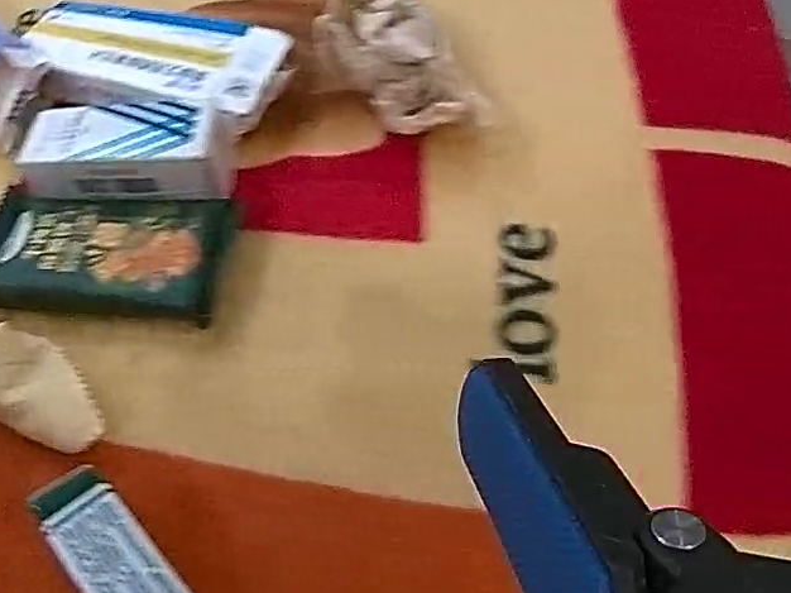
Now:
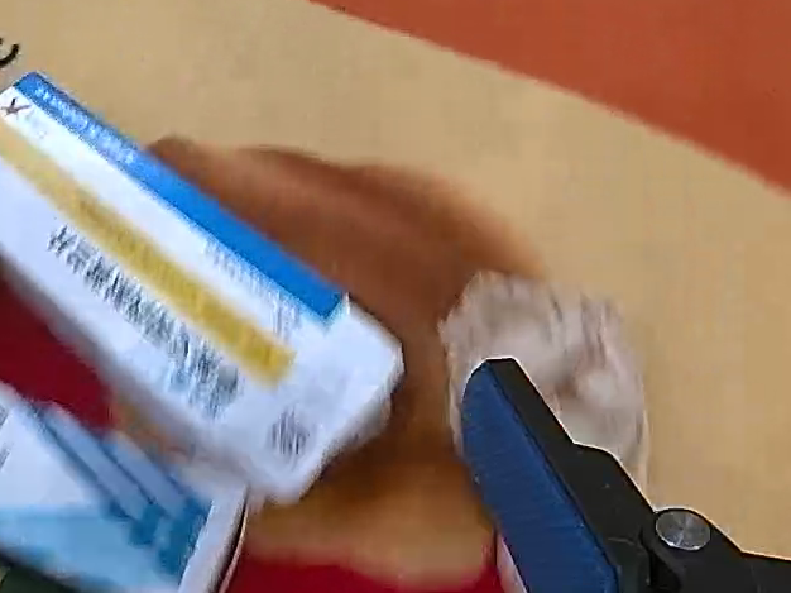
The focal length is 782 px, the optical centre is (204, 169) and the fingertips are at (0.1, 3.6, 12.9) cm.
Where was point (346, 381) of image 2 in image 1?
[263, 55]
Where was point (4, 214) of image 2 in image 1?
[61, 55]
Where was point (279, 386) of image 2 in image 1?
[227, 67]
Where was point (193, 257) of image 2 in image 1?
[168, 35]
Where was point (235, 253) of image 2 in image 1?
[190, 26]
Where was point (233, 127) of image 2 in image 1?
[182, 1]
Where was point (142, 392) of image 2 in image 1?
[153, 93]
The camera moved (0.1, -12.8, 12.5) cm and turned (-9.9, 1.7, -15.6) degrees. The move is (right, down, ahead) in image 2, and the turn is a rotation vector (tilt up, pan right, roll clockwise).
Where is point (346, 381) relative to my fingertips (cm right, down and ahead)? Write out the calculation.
Same point in image 1: (263, 55)
Lens distortion: small
Without the rotation = (263, 55) rotated by (9.9, -1.7, 15.6) degrees = (290, -68)
Disparity in y = -68 - 381 = -449 px
Pixels from centre = -68 - 169 = -237 px
Depth = (focal length * move down - pixels from centre * move ahead) / disparity = (782 * (-12.8) - (-237) * 12.5) / (-449) = (-10009.6 - (-2962.5)) / (-449) = -7047.1 / (-449) = 15.7 cm
Right of the camera: about 3.0 cm
Down from the camera: about 4.4 cm
From the fingertips = (right, down, depth) - fingertips = (3.0, 4.4, 15.7) - (0.1, 3.6, 12.9) = (2.9, 0.8, 2.8) cm
Between the fingers? no
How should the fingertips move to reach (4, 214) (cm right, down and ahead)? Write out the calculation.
Same point in image 1: (61, 55)
Lens distortion: small
Without the rotation = (61, 55) rotated by (9.9, -1.7, 15.6) degrees = (87, -127)
Disparity in y = -127 - 214 = -341 px
Pixels from centre = -127 - 169 = -296 px
Depth = (focal length * move down - pixels from centre * move ahead) / disparity = (782 * (-12.8) - (-296) * 12.5) / (-341) = (-10009.6 - (-3700)) / (-341) = -6309.6 / (-341) = 18.5 cm
Right of the camera: about -4.9 cm
Down from the camera: about 1.1 cm
From the fingertips = (right, down, depth) - fingertips = (-4.9, 1.1, 18.5) - (0.1, 3.6, 12.9) = (-5.0, -2.5, 5.6) cm
Between the fingers? no
